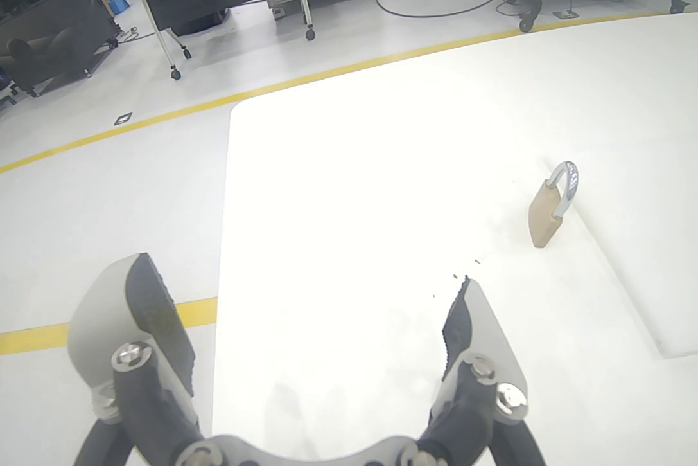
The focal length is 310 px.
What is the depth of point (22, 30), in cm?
274.4
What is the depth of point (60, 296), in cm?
136.5
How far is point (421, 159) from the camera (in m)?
0.33
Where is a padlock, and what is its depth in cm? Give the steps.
Position in the image: (547, 209)
Opposite edges: (536, 194), (565, 211)
Size in the image = √((565 - 536)² + (211 - 194)²) = 34 px
Actual size ≈ 2.9 cm
Depth = focal length × actual size / size in the image = 310 × 2.9 / 34 = 26.4 cm
